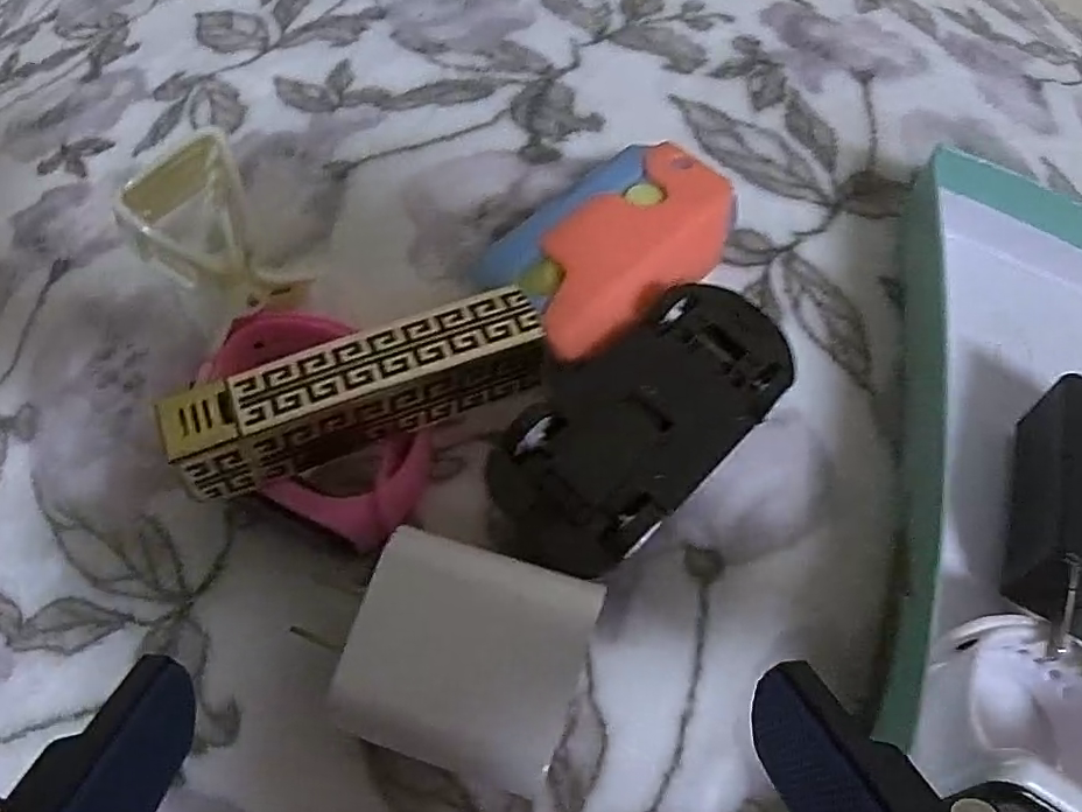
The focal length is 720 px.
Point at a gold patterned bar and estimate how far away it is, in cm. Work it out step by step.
Pixel: (357, 389)
Edge pixels: (168, 457), (542, 329)
Size in pixels = sqrt((542 - 168)^2 + (457 - 329)^2) = 395 px
Real size ≈ 7.8 cm
Depth = focal length * real size / size in pixels = 720 * 7.8 / 395 = 14.2 cm
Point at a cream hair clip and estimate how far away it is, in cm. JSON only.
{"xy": [194, 214], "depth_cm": 15.3}
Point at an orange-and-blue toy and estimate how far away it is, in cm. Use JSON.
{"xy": [631, 249], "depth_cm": 16.3}
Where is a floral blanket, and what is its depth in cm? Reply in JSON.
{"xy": [409, 21], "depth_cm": 24.0}
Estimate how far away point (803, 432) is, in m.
0.162
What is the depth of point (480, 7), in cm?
24.0
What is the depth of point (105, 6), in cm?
28.4
